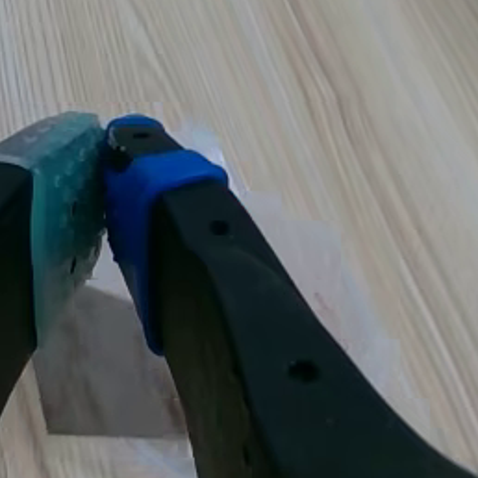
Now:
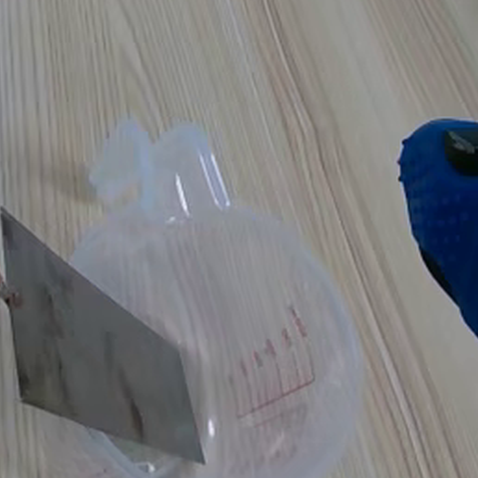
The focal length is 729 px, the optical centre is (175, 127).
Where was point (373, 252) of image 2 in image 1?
[405, 212]
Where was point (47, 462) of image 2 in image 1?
[107, 454]
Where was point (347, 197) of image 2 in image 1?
[374, 160]
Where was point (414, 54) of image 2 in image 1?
[432, 1]
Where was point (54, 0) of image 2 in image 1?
[63, 6]
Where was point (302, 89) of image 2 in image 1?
[320, 56]
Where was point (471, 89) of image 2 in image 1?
out of view
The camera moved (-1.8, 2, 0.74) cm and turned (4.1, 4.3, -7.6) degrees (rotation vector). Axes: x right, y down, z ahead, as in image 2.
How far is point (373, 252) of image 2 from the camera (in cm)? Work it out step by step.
In image 1: (405, 212)
Lens distortion: small
With the camera's turn undone = (405, 212) rotated by (-4.1, -4.3, 7.6) degrees = (332, 289)
Disparity in x = 332 - 373 = -41 px
Pixels from centre = 332 - 175 = 157 px
Depth = (focal length * move right - pixels from centre * move ahead) / disparity = (729 * (-1.8) - 157 * 0.74) / (-41) = (-1312.2 - 116.18) / (-41) = -1428.38 / (-41) = 34.8 cm
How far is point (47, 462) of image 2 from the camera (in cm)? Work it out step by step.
In image 1: (107, 454)
Lens distortion: small
With the camera's turn undone = (107, 454) rotated by (-4.1, -4.3, 7.6) degrees = (0, 507)
Disparity in x = 0 - 47 = -47 px
Pixels from centre = 0 - 175 = -175 px
Depth = (focal length * move right - pixels from centre * move ahead) / disparity = (729 * (-1.8) - (-175) * 0.74) / (-47) = (-1312.2 - (-129.5)) / (-47) = -1182.7 / (-47) = 25.2 cm
